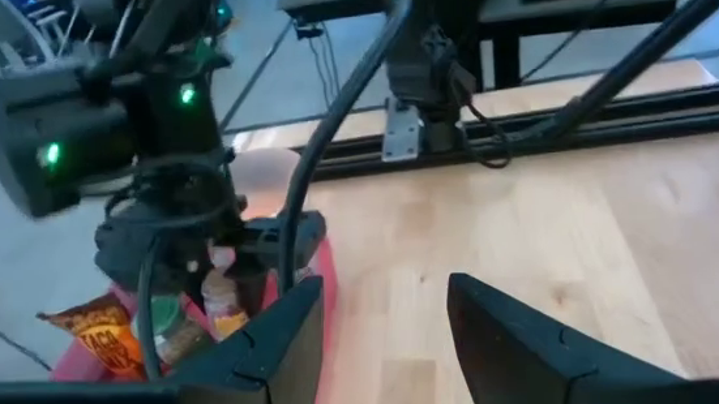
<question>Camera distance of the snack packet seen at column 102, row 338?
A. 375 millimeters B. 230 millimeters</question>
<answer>A. 375 millimeters</answer>
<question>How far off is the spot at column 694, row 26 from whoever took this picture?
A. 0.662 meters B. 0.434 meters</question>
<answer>B. 0.434 meters</answer>
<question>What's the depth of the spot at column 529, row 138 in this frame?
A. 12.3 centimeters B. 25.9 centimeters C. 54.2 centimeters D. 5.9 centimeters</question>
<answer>C. 54.2 centimeters</answer>
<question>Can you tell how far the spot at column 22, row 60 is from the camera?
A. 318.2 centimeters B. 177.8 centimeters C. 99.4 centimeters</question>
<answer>A. 318.2 centimeters</answer>
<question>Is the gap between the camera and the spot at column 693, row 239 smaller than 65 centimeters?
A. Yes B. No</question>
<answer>A. Yes</answer>
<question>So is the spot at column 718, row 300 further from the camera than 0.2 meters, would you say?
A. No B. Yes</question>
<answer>B. Yes</answer>
